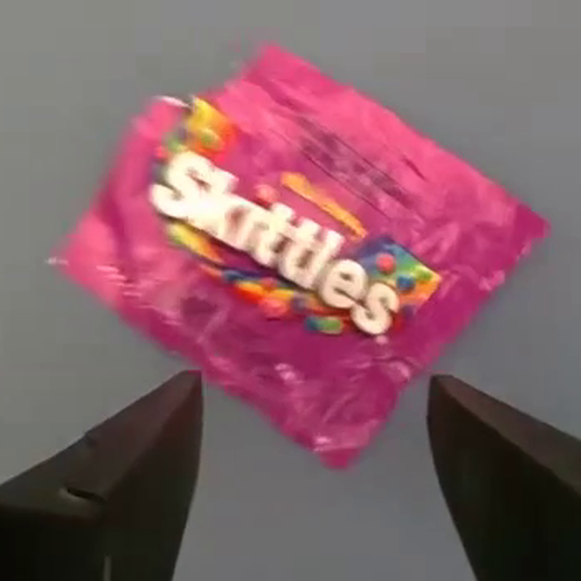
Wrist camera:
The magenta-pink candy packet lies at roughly 12.3 centimetres from the camera.
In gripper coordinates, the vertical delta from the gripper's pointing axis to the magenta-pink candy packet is 2.5 centimetres up.
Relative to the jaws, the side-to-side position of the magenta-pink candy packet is 0.5 centimetres left.
